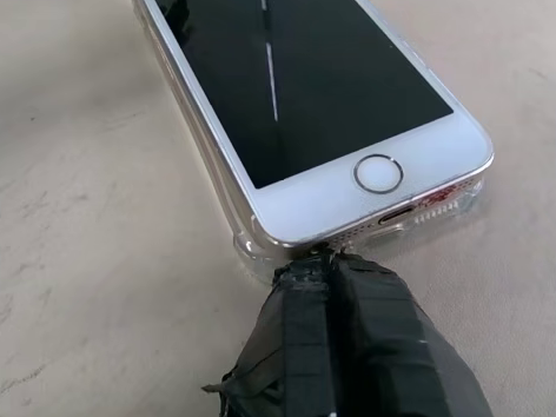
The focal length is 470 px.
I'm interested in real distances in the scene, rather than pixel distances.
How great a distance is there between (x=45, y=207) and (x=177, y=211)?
36 millimetres

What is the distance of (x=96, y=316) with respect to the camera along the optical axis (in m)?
0.10

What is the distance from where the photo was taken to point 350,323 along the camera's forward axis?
0.07 m

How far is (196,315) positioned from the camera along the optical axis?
0.10m

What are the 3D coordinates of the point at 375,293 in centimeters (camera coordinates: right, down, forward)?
(1.5, 1.3, 7.1)

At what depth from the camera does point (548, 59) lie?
13.9cm

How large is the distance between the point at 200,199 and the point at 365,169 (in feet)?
0.14

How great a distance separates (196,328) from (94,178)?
0.175 feet

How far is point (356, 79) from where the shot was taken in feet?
0.39

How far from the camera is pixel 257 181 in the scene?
10.1 centimetres

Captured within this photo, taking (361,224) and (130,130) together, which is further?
(130,130)

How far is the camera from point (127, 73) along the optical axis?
5.87 inches

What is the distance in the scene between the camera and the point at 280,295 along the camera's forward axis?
7.5 centimetres

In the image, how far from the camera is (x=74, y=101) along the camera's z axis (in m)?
0.14

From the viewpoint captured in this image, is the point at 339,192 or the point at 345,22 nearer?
the point at 339,192

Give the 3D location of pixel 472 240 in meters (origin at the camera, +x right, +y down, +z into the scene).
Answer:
(0.045, 0.008, 0.108)

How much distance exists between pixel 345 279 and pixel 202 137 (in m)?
0.06

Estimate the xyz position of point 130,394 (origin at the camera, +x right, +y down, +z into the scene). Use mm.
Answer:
(-31, 39, 94)

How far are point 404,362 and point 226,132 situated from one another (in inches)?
2.68

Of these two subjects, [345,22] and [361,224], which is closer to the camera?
[361,224]

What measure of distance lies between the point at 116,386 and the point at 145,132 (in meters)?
0.07
